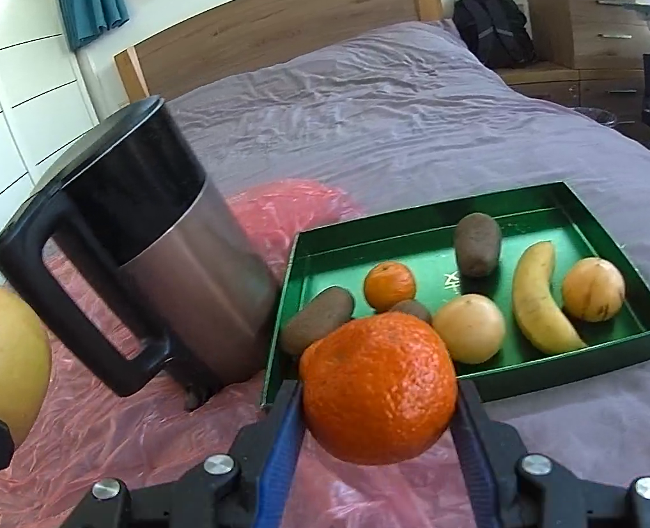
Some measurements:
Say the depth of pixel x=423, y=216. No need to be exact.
402 mm
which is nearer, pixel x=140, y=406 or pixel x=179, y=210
Pixel x=179, y=210
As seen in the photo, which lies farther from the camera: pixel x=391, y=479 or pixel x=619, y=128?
Pixel x=619, y=128
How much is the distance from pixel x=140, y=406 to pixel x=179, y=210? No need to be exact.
196 mm
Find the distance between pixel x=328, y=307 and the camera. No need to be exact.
318 mm
